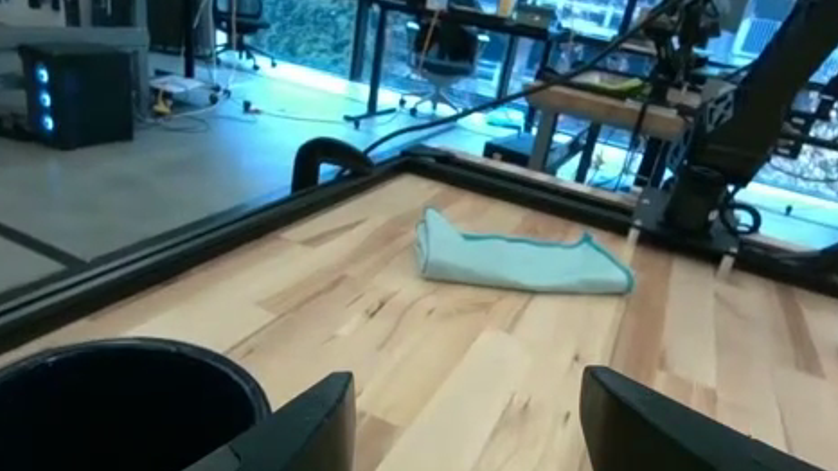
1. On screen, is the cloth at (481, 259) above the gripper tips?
Yes.
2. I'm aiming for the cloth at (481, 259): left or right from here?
Right.
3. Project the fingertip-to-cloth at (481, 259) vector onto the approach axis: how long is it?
423 millimeters in the pointing direction.
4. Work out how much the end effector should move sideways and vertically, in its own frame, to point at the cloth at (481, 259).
It's 52 millimeters to the right and 100 millimeters down.
